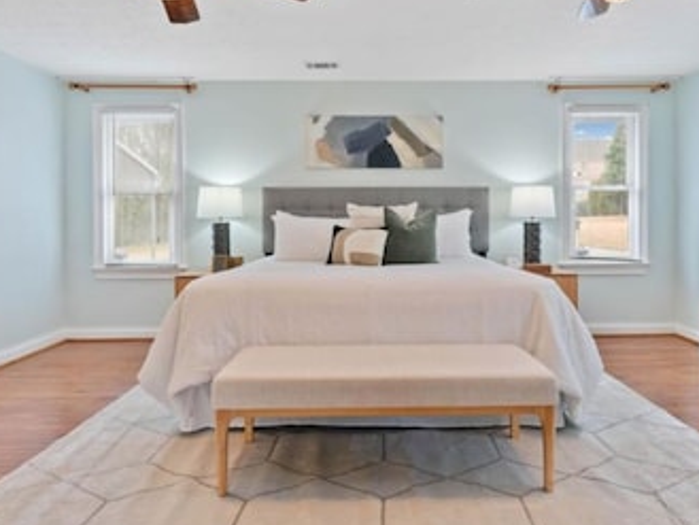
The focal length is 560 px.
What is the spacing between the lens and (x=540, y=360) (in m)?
2.66

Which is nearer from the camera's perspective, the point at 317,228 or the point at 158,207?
the point at 317,228

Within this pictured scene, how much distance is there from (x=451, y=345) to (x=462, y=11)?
203 centimetres

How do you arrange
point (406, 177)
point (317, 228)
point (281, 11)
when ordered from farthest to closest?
point (406, 177) → point (317, 228) → point (281, 11)

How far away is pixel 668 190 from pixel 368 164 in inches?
111

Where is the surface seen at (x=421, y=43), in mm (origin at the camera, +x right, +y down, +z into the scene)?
(532, -1588, 3945)

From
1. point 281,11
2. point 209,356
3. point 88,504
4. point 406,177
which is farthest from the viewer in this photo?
point 406,177

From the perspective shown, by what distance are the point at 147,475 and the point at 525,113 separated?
424 centimetres

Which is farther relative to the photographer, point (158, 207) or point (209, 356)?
point (158, 207)

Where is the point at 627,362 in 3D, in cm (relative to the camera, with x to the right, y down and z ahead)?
(210, 74, 417)

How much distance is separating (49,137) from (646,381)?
16.8 feet

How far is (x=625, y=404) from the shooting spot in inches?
126

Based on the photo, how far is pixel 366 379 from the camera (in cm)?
222

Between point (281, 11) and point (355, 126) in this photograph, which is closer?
point (281, 11)

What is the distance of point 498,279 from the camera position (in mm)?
2901

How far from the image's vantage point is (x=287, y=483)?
2.40 metres

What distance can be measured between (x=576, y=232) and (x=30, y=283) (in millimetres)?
4805

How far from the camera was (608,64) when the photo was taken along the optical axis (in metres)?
4.49

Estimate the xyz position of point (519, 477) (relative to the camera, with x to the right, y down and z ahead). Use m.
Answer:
(0.72, 0.89, 2.38)

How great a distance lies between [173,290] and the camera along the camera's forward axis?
5.23m

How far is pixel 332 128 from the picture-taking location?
5.14 meters

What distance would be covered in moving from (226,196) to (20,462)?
9.01 ft

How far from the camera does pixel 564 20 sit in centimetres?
342
